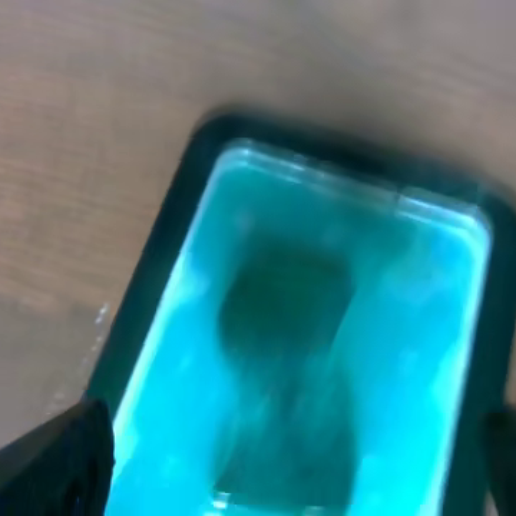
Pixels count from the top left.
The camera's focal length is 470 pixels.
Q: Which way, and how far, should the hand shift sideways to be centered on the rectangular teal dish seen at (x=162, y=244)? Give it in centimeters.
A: Left 7.3 cm.
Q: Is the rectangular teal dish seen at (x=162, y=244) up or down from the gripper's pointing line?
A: Down.
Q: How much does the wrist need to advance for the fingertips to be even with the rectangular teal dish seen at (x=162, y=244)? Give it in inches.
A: 6.3 in.
